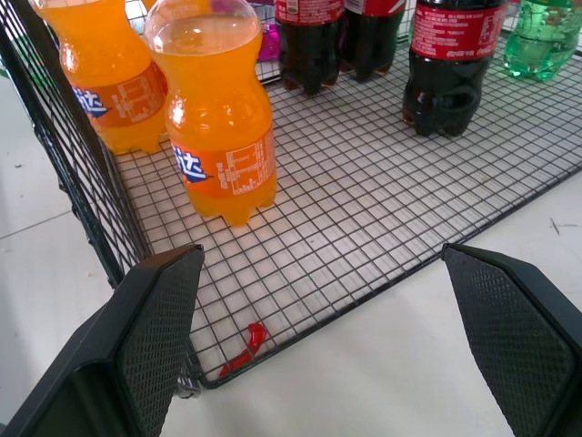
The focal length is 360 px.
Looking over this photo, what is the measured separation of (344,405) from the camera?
16.9cm

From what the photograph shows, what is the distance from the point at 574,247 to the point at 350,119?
200 millimetres

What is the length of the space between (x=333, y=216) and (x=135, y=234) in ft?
0.457

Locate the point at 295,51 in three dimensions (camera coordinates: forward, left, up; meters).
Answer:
(0.325, -0.005, 0.152)

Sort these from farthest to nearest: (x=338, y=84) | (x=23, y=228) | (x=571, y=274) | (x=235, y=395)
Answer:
(x=338, y=84) > (x=23, y=228) > (x=571, y=274) > (x=235, y=395)

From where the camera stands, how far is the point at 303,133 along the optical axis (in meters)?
0.325

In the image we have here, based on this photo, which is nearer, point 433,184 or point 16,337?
point 16,337

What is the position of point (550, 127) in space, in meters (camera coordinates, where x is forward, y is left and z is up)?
(0.315, -0.232, 0.082)

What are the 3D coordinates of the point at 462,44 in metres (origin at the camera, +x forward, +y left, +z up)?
(0.247, -0.120, 0.122)

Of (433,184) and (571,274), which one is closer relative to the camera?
(571,274)

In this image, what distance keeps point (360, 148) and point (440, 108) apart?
0.227 ft

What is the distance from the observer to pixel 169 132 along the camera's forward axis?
0.204 meters

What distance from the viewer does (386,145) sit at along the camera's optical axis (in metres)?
0.308

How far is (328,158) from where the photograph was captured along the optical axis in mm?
299

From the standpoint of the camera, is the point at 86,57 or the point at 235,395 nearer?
the point at 235,395

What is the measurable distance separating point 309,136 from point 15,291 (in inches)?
9.62

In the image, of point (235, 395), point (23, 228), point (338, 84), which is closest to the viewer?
point (235, 395)

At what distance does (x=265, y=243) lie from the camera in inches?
9.55

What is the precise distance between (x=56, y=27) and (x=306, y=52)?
192 mm

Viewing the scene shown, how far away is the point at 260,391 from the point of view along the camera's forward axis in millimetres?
177

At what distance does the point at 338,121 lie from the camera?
335 mm

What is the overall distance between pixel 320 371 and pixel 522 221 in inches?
6.73

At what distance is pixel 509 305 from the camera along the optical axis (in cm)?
7.4
